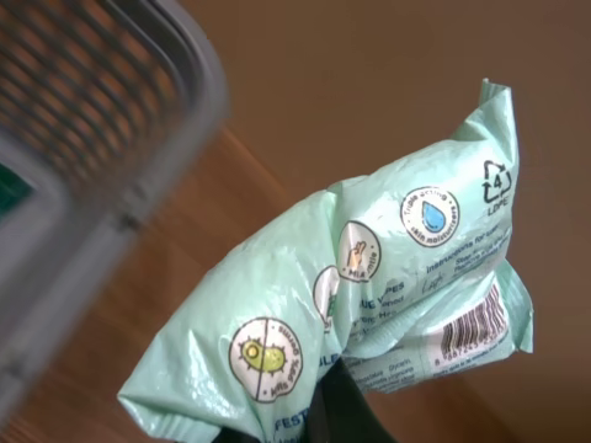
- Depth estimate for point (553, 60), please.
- Approx. 469 mm
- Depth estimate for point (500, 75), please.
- Approx. 498 mm
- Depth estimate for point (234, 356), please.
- Approx. 69 mm
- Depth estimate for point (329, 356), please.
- Approx. 77 mm
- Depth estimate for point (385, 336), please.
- Approx. 91 mm
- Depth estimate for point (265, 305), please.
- Approx. 73 mm
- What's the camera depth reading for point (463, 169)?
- Approx. 90 mm
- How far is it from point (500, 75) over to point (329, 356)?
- Approx. 531 mm
